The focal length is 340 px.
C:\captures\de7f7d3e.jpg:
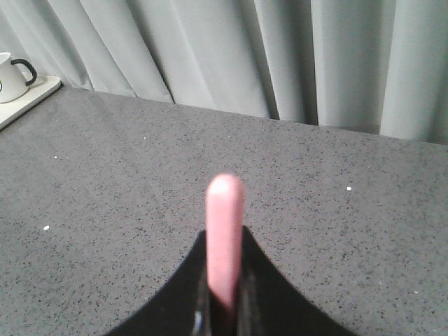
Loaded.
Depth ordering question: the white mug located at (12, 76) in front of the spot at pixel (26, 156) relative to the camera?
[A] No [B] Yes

A

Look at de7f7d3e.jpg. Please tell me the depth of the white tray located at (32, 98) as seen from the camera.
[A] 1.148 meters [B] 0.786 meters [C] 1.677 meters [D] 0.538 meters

B

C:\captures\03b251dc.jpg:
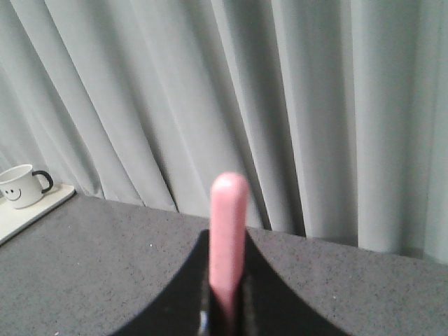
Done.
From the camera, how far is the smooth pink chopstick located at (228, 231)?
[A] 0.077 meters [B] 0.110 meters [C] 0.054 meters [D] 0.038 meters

A

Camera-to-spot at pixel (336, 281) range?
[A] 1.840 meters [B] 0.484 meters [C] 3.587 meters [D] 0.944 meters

B

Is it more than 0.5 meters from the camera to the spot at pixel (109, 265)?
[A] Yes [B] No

A

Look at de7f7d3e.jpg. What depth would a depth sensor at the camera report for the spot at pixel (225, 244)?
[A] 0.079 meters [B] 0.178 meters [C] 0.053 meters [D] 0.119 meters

A

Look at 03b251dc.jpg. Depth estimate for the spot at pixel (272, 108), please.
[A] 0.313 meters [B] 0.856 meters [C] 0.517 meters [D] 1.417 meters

C

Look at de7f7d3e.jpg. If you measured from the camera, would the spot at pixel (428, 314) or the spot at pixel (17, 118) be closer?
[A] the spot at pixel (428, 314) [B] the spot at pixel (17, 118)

A

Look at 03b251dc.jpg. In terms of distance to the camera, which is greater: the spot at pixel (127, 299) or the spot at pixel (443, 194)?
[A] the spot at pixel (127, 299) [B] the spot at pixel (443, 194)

A

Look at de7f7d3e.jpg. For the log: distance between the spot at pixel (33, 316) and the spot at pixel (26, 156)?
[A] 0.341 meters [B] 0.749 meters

A

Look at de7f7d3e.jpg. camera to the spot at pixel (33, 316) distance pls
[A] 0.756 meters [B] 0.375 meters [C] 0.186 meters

B

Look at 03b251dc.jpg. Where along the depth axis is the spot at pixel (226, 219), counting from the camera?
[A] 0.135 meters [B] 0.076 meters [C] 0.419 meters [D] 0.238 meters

B

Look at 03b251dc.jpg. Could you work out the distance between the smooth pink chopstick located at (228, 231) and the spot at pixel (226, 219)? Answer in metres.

0.003 meters.

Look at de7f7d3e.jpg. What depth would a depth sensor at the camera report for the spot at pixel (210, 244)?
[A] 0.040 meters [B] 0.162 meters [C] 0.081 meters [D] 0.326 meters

C

